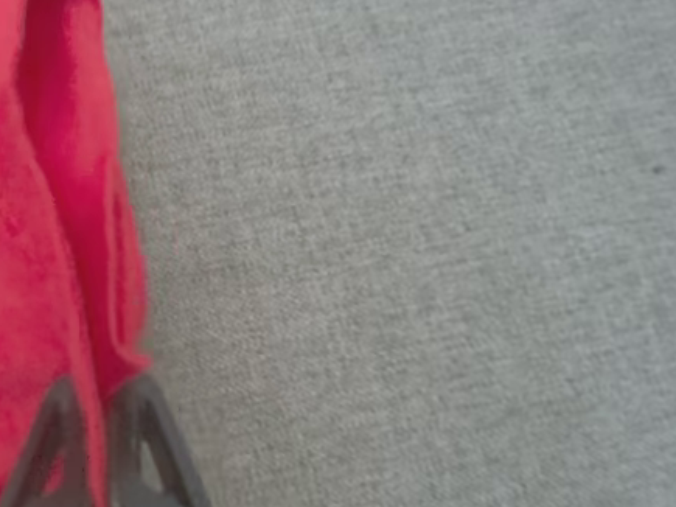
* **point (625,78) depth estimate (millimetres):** 172
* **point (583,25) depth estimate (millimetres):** 175
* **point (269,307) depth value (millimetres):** 140
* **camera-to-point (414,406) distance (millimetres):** 139
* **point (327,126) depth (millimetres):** 155
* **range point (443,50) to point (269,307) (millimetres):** 64
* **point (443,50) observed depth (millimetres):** 167
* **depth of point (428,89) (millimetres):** 162
